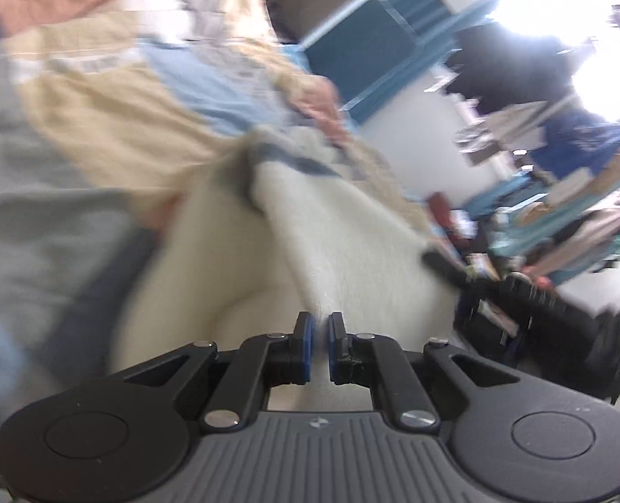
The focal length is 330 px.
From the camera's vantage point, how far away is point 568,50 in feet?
3.299

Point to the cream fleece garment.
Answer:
(344, 240)

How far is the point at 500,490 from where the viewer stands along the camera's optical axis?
36 mm

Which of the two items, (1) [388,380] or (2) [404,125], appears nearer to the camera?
(1) [388,380]

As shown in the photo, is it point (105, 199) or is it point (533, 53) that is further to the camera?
point (533, 53)

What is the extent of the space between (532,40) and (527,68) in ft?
0.616

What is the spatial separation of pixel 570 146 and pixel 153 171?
186.6cm

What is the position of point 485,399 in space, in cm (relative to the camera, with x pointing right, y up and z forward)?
(3.8, -3.3, 6.1)

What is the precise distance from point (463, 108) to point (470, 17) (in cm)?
69.5

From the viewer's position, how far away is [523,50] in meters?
1.109

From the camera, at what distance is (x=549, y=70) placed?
3.470ft

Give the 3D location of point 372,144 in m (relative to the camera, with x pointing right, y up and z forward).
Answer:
(0.474, 0.816, 2.417)

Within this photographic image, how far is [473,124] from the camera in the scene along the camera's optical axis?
81.51 inches

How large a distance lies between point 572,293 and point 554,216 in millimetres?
1026

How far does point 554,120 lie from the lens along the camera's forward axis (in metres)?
1.406

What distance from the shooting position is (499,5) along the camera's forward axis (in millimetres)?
1445

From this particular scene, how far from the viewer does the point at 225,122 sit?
18.83 inches

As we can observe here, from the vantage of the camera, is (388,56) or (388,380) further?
(388,56)
